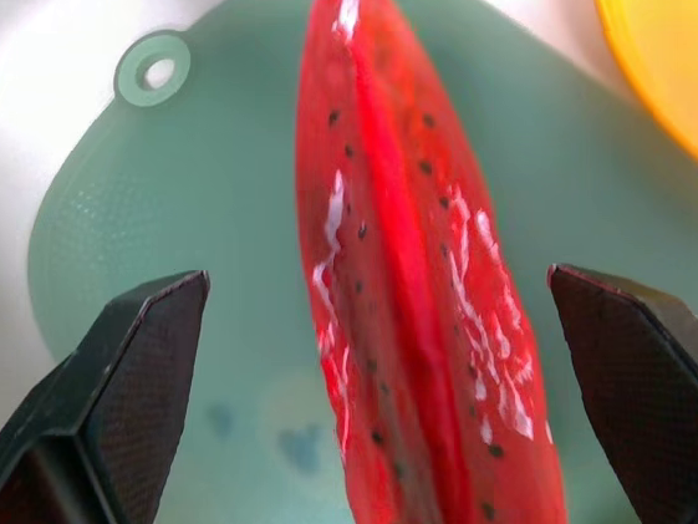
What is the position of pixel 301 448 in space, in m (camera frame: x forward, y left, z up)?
(0.169, 0.016, -0.064)

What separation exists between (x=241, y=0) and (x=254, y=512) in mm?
200

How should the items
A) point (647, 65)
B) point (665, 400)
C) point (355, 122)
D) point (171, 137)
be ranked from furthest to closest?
point (171, 137), point (647, 65), point (355, 122), point (665, 400)

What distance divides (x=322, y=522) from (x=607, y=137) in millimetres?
159

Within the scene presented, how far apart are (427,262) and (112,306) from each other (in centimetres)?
5.0

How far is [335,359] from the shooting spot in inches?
4.39

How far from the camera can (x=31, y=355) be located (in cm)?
19.3

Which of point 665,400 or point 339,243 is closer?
point 665,400

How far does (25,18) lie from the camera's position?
0.733 feet

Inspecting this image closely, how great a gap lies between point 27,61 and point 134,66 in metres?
0.060

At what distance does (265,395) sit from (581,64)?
0.159 meters

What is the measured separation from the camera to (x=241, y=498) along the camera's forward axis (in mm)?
170

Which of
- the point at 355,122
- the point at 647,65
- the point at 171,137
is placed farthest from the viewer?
the point at 171,137

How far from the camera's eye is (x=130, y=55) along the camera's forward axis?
20.7cm

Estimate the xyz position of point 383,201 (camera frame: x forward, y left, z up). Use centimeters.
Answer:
(8.4, -0.6, 1.0)

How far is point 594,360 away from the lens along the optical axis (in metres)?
0.085

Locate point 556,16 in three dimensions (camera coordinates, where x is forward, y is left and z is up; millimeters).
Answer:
(175, -74, 88)

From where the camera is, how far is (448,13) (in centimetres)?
18.2

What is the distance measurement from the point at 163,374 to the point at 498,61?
0.157 m

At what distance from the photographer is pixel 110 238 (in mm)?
194

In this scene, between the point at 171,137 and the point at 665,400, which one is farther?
the point at 171,137

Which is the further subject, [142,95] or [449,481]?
[142,95]

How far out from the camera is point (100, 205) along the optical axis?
19.7cm
